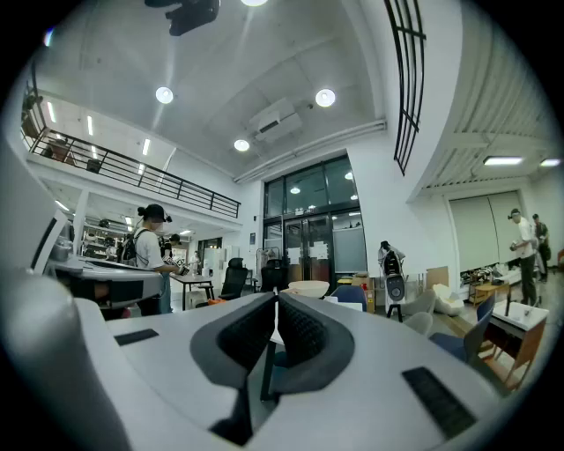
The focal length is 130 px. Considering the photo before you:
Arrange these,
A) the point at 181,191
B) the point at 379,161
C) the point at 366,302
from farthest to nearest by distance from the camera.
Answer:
the point at 181,191, the point at 379,161, the point at 366,302

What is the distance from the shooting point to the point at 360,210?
309.8 centimetres

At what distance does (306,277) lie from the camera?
3.731 meters

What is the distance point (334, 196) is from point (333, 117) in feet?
8.584

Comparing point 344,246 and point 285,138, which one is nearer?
point 344,246

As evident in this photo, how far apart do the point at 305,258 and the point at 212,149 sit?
5.397m

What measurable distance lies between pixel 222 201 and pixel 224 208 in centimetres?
29.8

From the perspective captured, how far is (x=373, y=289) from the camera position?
2219 mm

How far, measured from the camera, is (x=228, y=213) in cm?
515.1

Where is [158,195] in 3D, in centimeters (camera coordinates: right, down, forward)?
(-330.6, -90.4, 282.8)

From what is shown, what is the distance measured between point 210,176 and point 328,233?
4669 millimetres

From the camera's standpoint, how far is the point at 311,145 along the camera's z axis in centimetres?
381.1

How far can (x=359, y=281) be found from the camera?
252.4 cm

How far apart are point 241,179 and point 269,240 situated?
2973 millimetres

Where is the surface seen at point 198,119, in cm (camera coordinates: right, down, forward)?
(-270.0, -364.6, 329.7)

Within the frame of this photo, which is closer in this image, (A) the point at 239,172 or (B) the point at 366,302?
(B) the point at 366,302

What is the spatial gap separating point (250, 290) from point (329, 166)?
5070 millimetres

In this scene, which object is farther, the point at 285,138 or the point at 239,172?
the point at 239,172

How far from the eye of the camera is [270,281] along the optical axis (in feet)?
7.094

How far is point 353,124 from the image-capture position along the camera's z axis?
3.177 metres

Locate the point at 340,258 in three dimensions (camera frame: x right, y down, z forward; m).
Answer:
(1.653, 0.824, 3.372)

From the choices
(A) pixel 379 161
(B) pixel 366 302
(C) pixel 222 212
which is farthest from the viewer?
(C) pixel 222 212

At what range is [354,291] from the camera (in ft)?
4.016
